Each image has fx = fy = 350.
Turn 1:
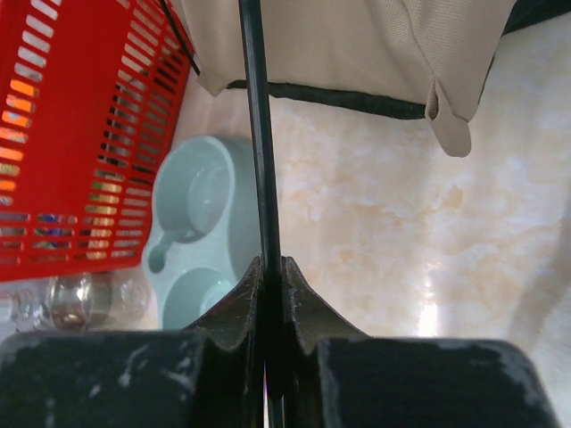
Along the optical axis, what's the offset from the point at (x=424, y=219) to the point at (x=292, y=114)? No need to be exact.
4 in
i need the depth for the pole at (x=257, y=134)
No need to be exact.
4 in
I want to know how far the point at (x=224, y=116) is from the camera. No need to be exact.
18 in
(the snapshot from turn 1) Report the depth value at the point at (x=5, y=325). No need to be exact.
14 in
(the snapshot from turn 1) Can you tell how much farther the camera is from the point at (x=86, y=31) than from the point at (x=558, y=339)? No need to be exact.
6 in
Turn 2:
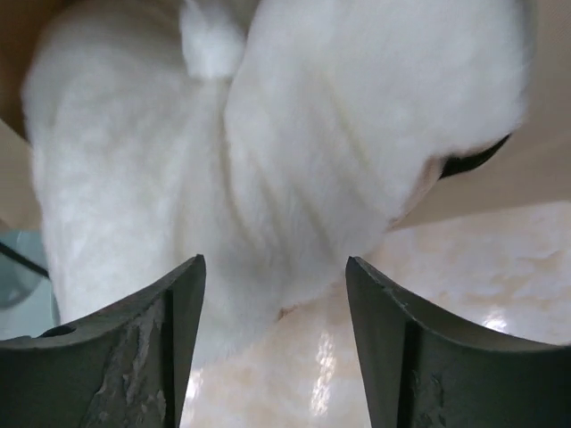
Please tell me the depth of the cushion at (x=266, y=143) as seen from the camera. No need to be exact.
7 in
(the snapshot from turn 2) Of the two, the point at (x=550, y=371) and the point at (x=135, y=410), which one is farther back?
The point at (x=135, y=410)
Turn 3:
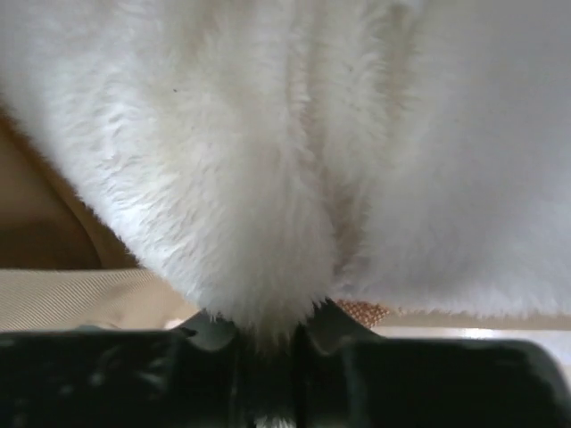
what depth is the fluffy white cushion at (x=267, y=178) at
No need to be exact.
4 in
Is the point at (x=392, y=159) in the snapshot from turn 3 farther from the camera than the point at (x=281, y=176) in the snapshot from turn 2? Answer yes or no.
No
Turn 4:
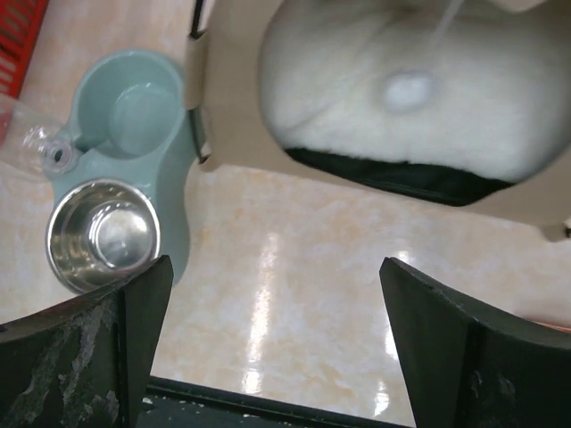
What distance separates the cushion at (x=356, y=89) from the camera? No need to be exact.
13 in
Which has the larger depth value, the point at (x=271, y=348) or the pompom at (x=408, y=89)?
The point at (x=271, y=348)
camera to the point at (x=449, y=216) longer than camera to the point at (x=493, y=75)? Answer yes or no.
Yes
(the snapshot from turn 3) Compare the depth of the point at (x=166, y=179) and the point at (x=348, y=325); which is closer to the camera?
The point at (x=348, y=325)
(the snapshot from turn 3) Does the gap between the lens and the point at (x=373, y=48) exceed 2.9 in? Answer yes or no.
Yes
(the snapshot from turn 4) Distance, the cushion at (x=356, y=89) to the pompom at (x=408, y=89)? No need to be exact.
2 in
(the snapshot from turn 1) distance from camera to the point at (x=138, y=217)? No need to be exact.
19 in
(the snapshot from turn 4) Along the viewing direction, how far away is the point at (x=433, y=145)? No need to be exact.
13 in
